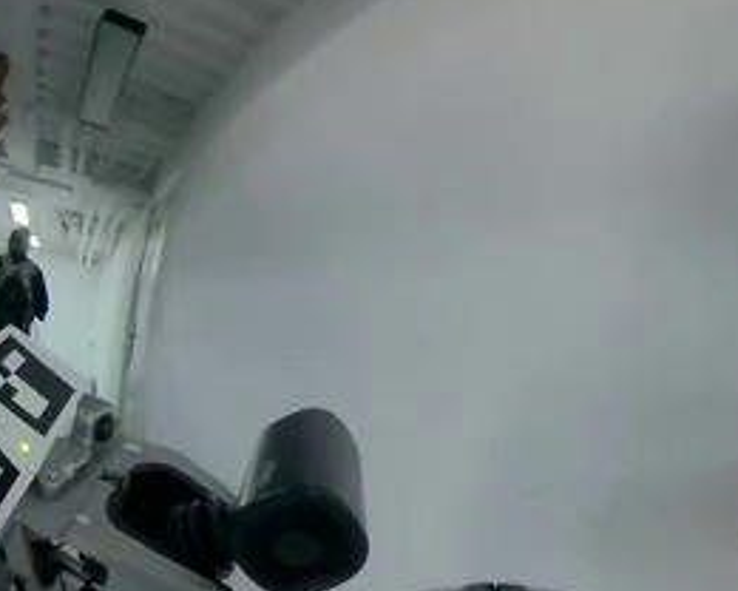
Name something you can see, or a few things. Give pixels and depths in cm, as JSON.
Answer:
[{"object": "hair dryer", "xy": [302, 501], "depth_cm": 20.2}]

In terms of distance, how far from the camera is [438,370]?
0.645 meters

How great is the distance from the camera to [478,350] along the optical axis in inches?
23.20

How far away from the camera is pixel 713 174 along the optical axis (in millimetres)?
371

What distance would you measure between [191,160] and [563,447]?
9.948ft

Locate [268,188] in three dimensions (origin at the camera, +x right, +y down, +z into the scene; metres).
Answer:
(-0.333, -0.348, 1.476)

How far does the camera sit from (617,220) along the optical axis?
1.500 ft

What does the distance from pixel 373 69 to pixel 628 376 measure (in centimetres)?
99.9

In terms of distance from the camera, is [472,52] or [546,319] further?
[472,52]

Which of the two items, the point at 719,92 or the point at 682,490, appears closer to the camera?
the point at 682,490

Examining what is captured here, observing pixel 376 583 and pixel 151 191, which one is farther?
pixel 151 191

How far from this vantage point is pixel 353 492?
0.220m

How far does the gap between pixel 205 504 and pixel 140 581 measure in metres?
0.065

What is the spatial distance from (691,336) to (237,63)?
292.9 centimetres

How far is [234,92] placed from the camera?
2.426m

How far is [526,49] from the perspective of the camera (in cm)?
66.7

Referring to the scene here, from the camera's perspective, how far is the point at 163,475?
27.5cm

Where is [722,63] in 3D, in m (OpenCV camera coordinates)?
(0.394, -0.308, 0.387)
